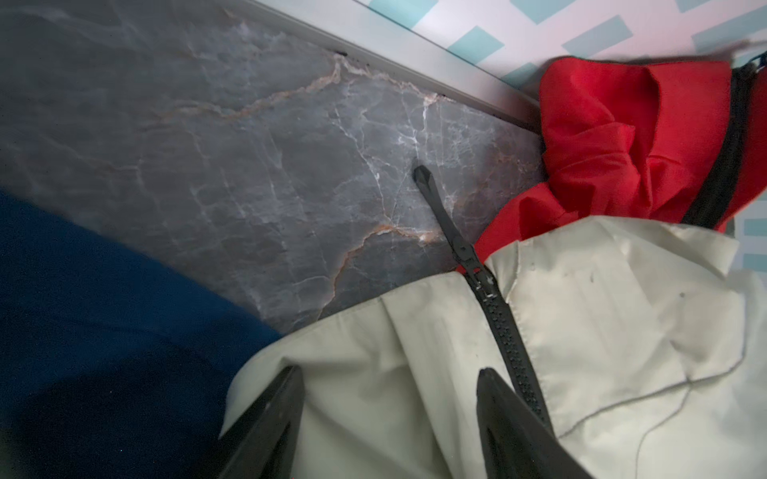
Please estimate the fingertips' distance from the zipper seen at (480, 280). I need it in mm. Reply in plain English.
The gap between the jaw tips and the zipper seen at (480, 280) is about 63 mm.
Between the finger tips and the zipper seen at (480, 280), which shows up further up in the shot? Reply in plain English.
In the shot, the zipper seen at (480, 280) appears further up.
